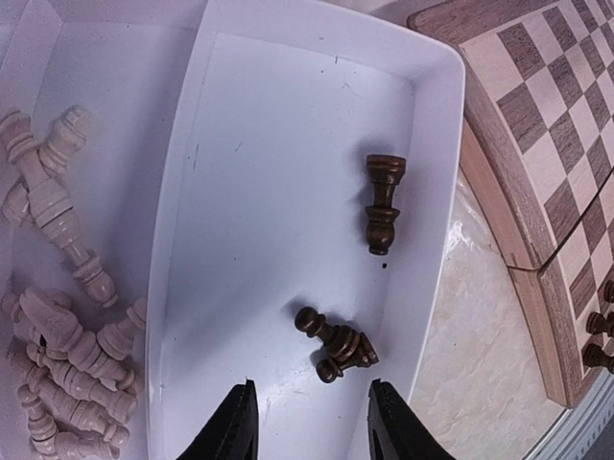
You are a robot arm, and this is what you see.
What's the camera's distance to the white plastic tray seen at x=278, y=163? In meters, please.
roughly 0.140 metres

Distance to the surface at x=348, y=401 exceeds distance to the surface at x=156, y=179 by how much? In meters, please.
roughly 0.027 metres

Give me the depth of the surface at x=228, y=293. In meters, please.
roughly 0.139 metres

Quick check: how far is the white plastic tray seen at x=278, y=163 from the surface at x=167, y=340? In meters, please.
roughly 0.091 metres

How far away does the surface at x=167, y=340 sit from the point where this was shot? In meters, please.
roughly 0.134 metres

I need the actual distance from the surface at x=228, y=293 to the surface at x=348, y=401, not the on-screen one. In meters, please.
roughly 0.082 metres

I want to know how far the surface at x=479, y=21 is from the camera. In meters, please.
roughly 0.136 metres

